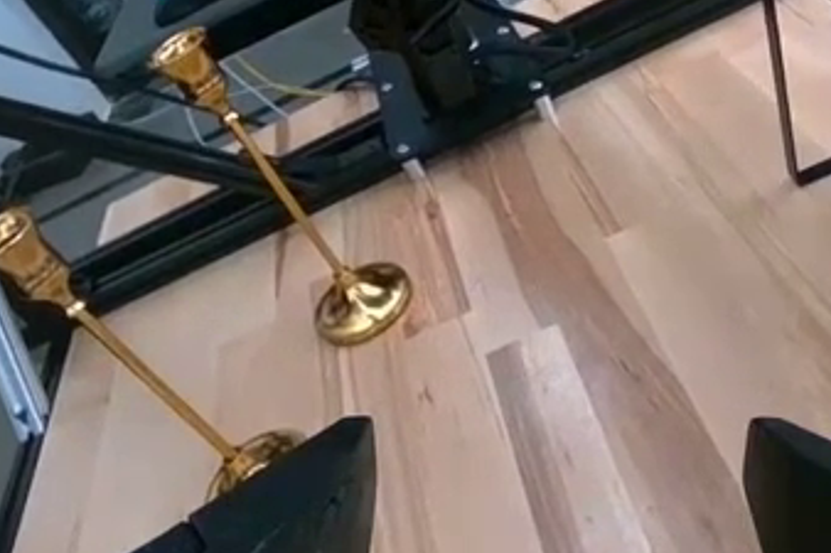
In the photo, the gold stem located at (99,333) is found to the left of the gripper.
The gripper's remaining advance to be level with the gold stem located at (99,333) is 22.6 centimetres.
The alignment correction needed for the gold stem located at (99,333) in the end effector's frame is 18.7 centimetres left and 7.7 centimetres down.
